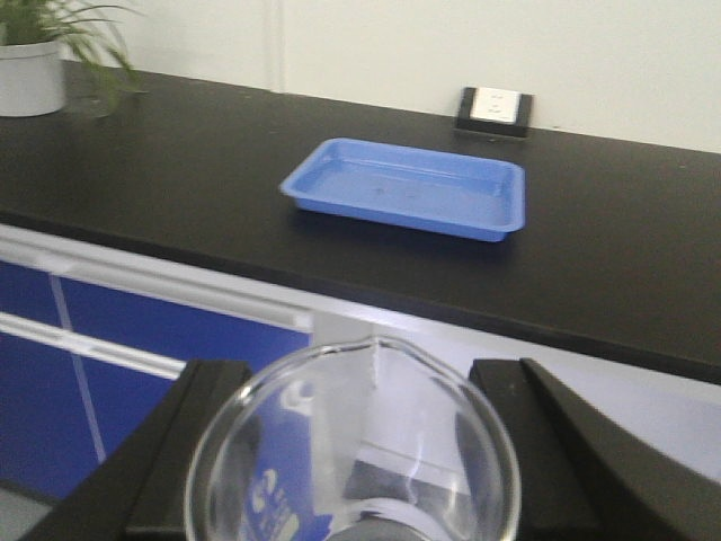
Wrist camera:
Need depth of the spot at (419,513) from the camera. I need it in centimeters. 11.0
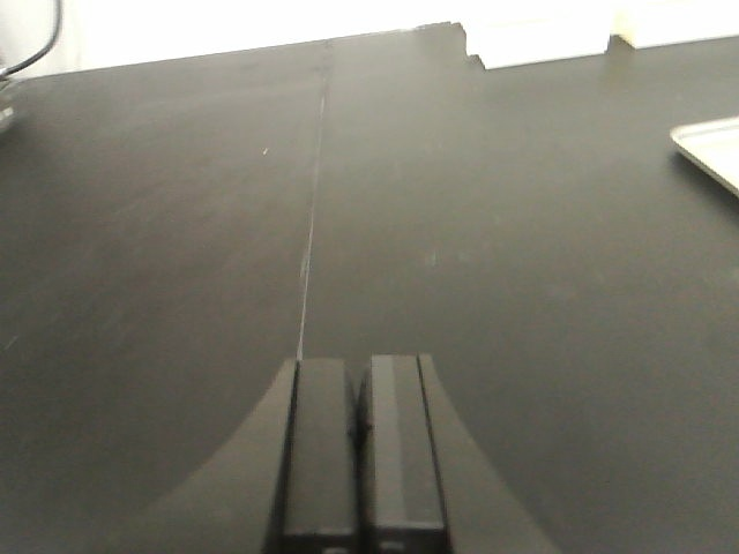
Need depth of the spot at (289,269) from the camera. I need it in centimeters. 38.3
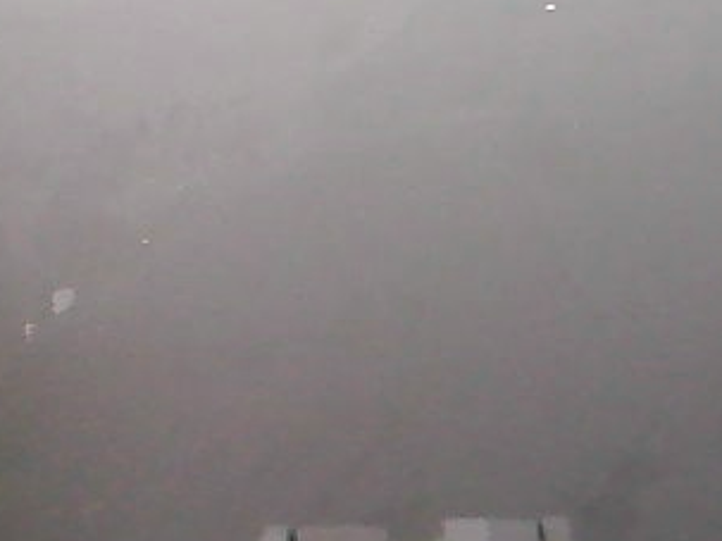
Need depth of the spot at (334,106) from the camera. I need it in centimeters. 49.3
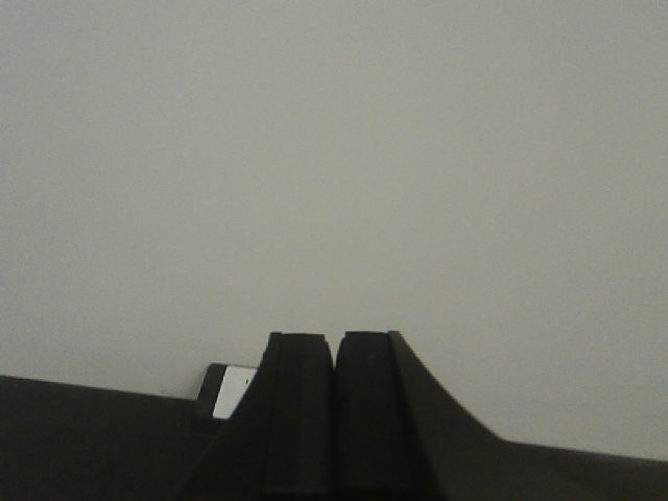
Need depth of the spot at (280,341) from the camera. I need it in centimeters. 11.3
